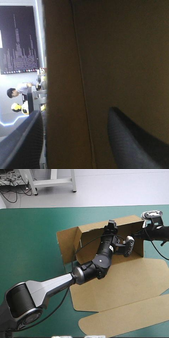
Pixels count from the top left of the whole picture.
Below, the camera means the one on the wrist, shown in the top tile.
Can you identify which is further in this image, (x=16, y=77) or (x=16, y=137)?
(x=16, y=77)

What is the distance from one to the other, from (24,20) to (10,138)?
5676 millimetres

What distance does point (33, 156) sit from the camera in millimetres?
96

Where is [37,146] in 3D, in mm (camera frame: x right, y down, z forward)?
(-28, 36, 103)

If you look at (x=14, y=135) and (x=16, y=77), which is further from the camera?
(x=16, y=77)

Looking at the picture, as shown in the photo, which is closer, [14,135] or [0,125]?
[14,135]

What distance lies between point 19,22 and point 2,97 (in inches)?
93.06

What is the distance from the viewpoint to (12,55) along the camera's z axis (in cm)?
520.4

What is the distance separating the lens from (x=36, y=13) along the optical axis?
5161mm

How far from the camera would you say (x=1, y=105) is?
5.404 meters

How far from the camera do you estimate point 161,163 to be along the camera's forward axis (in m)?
0.061

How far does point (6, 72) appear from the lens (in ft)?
17.256

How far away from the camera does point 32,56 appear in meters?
5.350

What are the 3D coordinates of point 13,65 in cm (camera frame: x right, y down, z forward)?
(-219.3, -59.6, 527.5)

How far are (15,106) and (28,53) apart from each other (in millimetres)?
2361

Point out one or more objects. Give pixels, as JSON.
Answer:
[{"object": "brown wall", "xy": [119, 52]}]

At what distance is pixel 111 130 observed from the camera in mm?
112

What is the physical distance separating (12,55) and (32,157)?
5.635 metres
